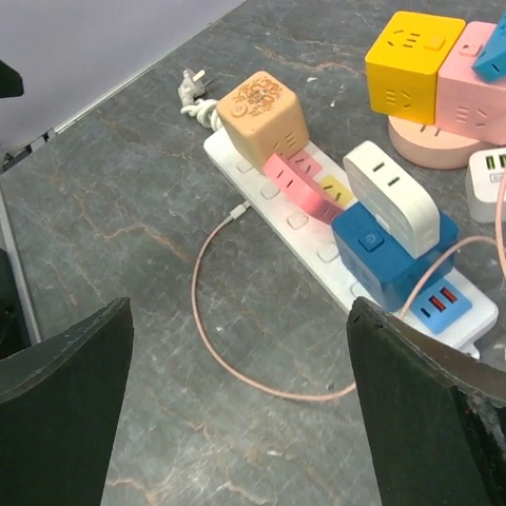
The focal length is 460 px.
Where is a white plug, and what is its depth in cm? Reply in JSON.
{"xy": [387, 190], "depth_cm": 23.9}
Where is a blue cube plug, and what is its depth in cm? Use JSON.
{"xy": [378, 260], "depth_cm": 28.4}
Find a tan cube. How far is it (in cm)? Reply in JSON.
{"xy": [260, 111], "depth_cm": 37.1}
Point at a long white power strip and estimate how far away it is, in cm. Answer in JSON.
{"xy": [307, 236], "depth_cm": 37.7}
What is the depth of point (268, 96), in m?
0.377
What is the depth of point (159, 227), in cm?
47.2
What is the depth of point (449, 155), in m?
0.378
